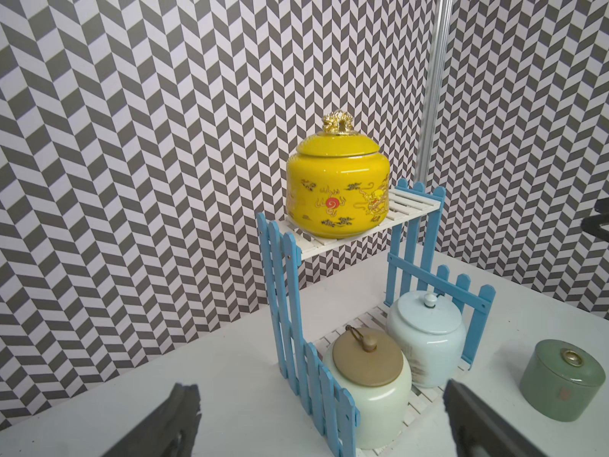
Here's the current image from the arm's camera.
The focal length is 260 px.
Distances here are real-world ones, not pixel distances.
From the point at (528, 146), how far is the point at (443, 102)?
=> 26.2 cm.
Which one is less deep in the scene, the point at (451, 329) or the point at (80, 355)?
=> The point at (451, 329).
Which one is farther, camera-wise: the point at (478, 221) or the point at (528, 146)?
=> The point at (478, 221).
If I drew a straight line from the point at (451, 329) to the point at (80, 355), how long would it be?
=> 62.9 cm.
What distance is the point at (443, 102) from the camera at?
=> 80.2 cm.
